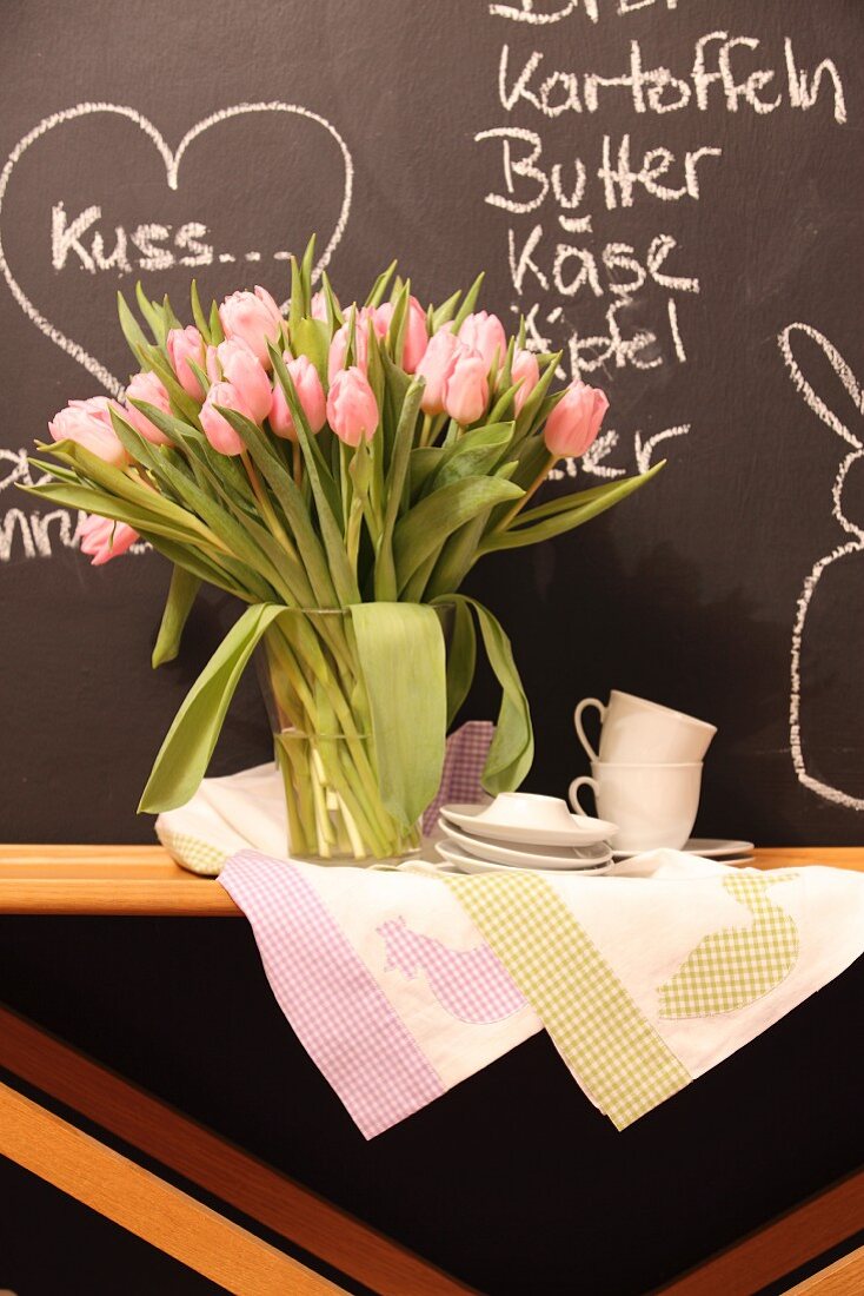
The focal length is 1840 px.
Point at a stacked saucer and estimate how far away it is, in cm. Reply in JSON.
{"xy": [524, 838], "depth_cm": 137.7}
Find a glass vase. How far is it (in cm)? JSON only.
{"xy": [326, 741], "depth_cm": 143.9}
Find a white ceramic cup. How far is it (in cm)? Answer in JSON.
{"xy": [644, 733], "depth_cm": 149.6}
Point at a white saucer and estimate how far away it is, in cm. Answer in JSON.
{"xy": [529, 834], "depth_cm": 137.3}
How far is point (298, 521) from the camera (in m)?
1.401
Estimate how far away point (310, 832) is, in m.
1.455
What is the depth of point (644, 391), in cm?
169.7
